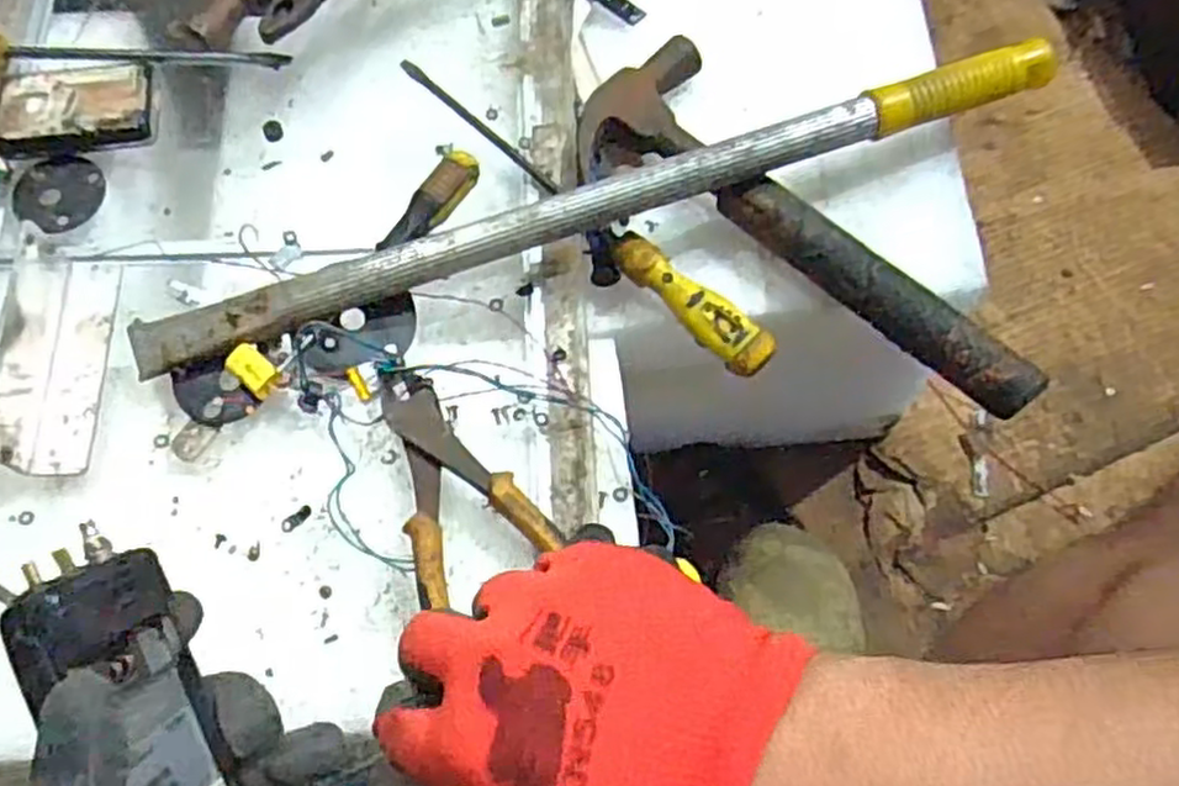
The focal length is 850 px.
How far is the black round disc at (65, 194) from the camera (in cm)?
53.7
